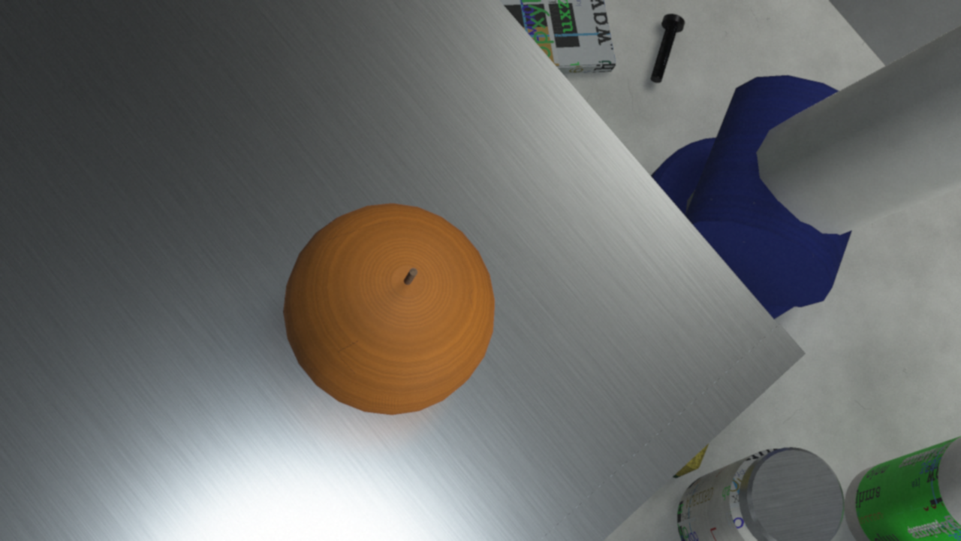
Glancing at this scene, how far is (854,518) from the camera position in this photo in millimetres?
875

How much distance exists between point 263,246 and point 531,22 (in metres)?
0.458

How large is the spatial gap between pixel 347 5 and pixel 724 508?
0.382 metres

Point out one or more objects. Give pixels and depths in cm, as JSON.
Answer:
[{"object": "jar", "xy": [764, 500], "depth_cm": 76.2}]

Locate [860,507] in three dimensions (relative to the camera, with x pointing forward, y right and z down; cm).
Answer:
(86.6, 23.2, 14.4)

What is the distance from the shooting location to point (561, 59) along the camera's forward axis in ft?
3.026

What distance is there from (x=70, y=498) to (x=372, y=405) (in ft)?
0.344

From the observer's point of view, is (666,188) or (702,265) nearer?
(702,265)

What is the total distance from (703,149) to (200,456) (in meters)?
0.500

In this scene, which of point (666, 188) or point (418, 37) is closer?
point (418, 37)

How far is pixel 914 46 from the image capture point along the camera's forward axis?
1765 millimetres

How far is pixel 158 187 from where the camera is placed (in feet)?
1.661

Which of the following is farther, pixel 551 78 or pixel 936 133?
pixel 936 133

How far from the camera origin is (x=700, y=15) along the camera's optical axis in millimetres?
970

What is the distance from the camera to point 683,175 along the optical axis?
890mm

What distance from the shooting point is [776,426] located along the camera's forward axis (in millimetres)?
893

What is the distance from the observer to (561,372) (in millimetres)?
521

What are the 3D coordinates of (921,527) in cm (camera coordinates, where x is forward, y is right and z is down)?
(81.1, 25.2, 14.6)
